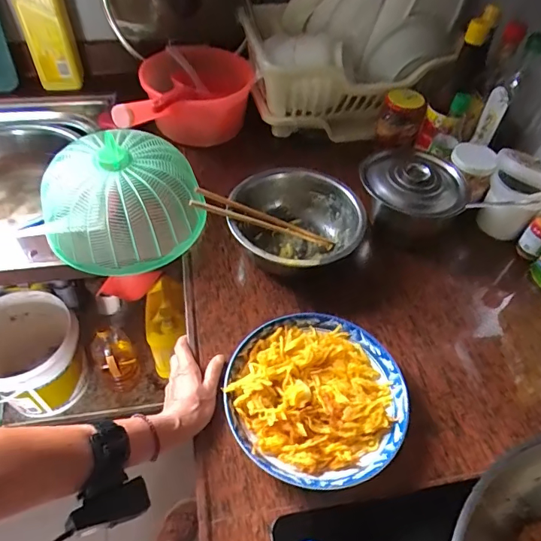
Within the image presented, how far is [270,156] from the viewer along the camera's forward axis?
930 millimetres

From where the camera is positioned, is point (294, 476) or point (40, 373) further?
point (40, 373)

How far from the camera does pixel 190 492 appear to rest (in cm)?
122.9

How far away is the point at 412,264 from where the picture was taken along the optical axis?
0.712m

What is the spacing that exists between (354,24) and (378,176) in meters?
0.333

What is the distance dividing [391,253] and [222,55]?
64.4cm

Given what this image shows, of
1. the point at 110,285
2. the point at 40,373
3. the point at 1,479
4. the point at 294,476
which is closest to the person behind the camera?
the point at 1,479

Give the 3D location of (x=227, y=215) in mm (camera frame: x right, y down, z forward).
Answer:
(-63, -80, 642)

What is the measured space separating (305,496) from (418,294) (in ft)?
1.103

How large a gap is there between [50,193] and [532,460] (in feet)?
2.408

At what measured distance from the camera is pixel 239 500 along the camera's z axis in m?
0.479

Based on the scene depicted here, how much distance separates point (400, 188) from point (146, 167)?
0.391 m

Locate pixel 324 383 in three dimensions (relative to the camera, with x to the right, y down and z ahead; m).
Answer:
(0.066, 0.137, 0.539)

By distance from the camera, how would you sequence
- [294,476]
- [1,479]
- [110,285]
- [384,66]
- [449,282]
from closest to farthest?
[1,479]
[294,476]
[449,282]
[384,66]
[110,285]

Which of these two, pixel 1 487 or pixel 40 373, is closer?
pixel 1 487

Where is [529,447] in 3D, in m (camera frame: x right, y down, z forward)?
(0.224, 0.153, 0.384)

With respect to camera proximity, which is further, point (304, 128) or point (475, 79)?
point (304, 128)

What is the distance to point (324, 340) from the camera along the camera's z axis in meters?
0.571

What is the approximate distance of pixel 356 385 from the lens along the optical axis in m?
0.533

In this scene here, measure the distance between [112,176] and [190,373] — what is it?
0.310m

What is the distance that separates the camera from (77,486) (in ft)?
1.317

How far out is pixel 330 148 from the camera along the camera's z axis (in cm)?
92.8

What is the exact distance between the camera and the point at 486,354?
2.002 ft
